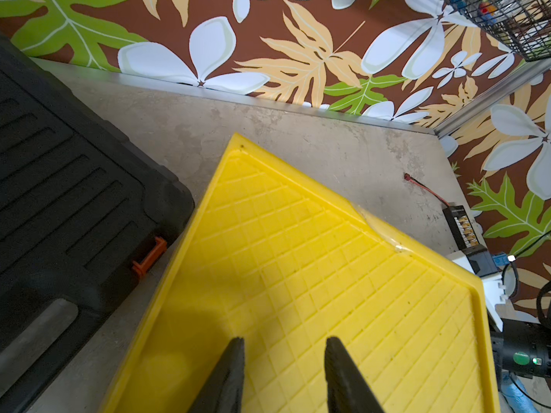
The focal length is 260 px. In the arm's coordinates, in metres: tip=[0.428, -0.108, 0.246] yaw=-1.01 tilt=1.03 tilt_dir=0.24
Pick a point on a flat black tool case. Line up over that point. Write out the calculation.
Flat black tool case: pixel (20, 160)
Spot straight below the gripper: (271, 352)
Error right in the image: about -0.161 m
Error up in the image: about 0.126 m
Image right, in the arm's axes = (cos(yaw), sin(yaw)) = (cos(-1.01), sin(-1.01)) = (0.532, -0.847)
Image up, in the arm's axes = (-sin(yaw), cos(yaw)) = (0.847, 0.532)
Move = error right * image right + error up * image up = -0.161 * (0.532, -0.847) + 0.126 * (0.847, 0.532) = (0.021, 0.203) m
Target = tip + move = (0.428, -0.108) + (0.021, 0.203) = (0.449, 0.095) m
Length of the move = sqrt(0.021^2 + 0.203^2) = 0.204 m
Lined up already (within 0.02 m)? 0.204 >= 0.02, so no
